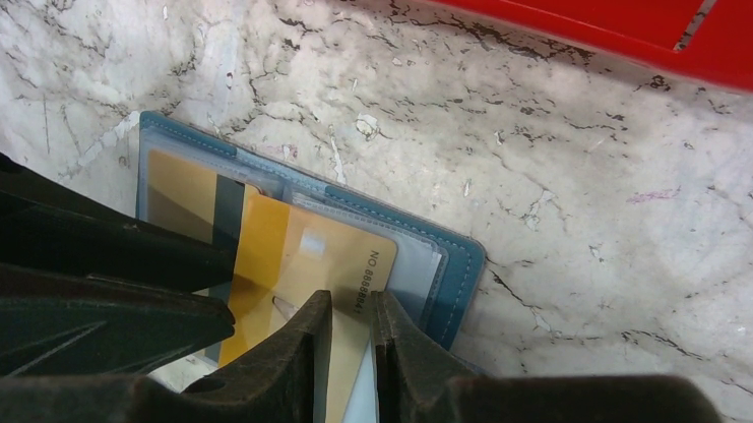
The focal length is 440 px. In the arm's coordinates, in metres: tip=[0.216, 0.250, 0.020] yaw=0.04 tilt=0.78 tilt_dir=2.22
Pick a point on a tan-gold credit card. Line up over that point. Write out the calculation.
Tan-gold credit card: pixel (305, 254)
Where the gripper would land: (359, 295)
Error right in the image ≈ -0.022 m
Error up in the image ≈ 0.012 m
Image right, in the arm's axes = (cos(yaw), sin(yaw)) = (cos(0.04), sin(0.04)) = (0.999, 0.040)
Image up, in the arm's axes = (-sin(yaw), cos(yaw)) = (-0.040, 0.999)
Move = error right × image right + error up × image up = -0.022 × (0.999, 0.040) + 0.012 × (-0.040, 0.999) = (-0.022, 0.011) m
Target = tip + move = (0.216, 0.250) + (-0.022, 0.011) = (0.194, 0.261) m
Distance to move = √((-0.022)² + 0.011²) = 0.025 m
Lined up before the move (within 0.02 m)? 0.025 ≥ 0.02, so no
